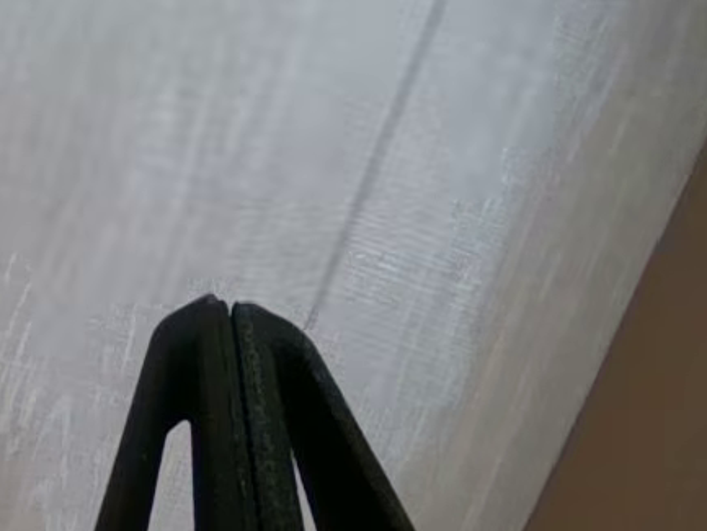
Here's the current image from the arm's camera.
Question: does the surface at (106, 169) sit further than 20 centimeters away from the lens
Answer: Yes

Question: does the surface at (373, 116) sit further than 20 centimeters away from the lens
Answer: Yes

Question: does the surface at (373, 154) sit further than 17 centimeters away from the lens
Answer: Yes

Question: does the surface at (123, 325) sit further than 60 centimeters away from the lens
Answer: No

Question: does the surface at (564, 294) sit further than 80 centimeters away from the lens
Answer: No

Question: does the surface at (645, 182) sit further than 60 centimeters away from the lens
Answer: No

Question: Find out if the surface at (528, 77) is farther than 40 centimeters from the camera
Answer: No

